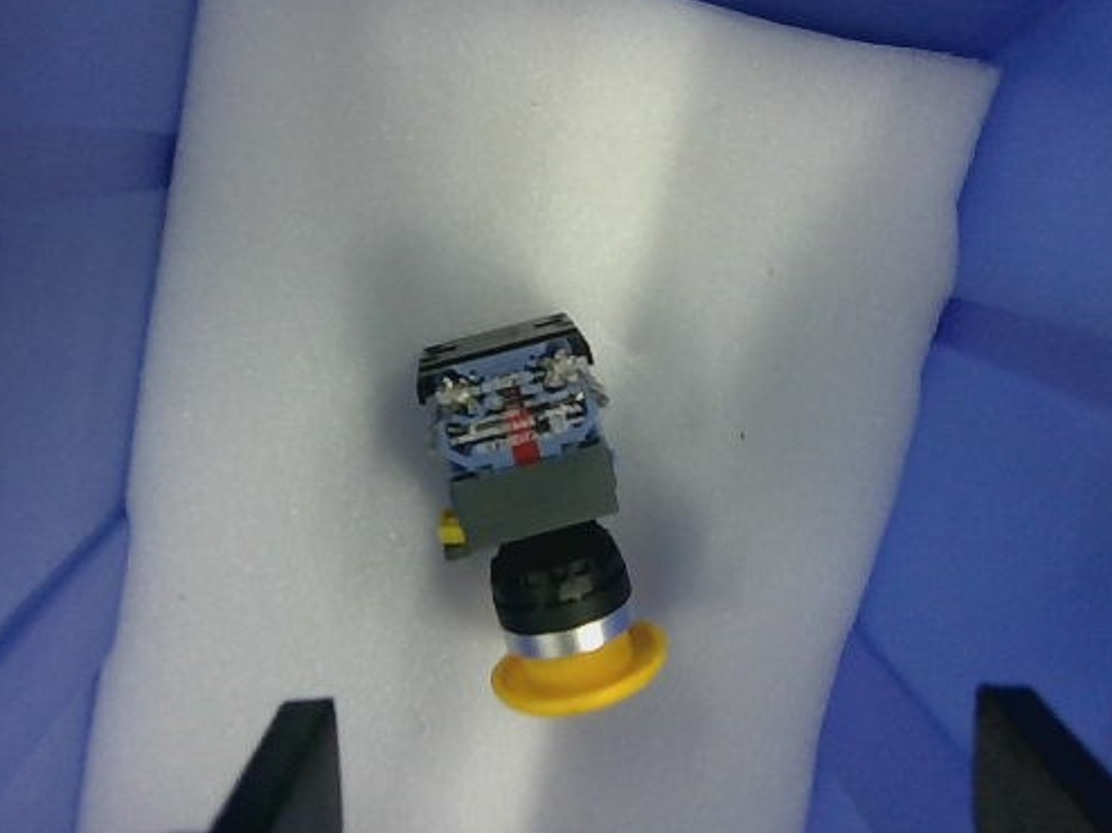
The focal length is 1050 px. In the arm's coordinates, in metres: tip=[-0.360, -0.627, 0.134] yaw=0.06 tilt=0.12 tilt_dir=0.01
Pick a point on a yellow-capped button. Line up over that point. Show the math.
Yellow-capped button: at (525, 518)
Where the gripper would land: (602, 598)
Gap right in the image: about -0.015 m
Gap up in the image: about 0.018 m
Image right, in the arm's axes = (cos(yaw), sin(yaw)) = (cos(0.06), sin(0.06)) = (0.998, 0.060)
Image up, in the arm's axes = (-sin(yaw), cos(yaw)) = (-0.060, 0.998)
Move = gap right * image right + gap up * image up = -0.015 * (0.998, 0.060) + 0.018 * (-0.060, 0.998) = (-0.016, 0.017) m
Target = tip + move = (-0.360, -0.627) + (-0.016, 0.017) = (-0.376, -0.610) m
Distance to move = sqrt((-0.016)^2 + 0.017^2) = 0.023 m
Lined up already (within 0.02 m)? 0.023 >= 0.02, so no
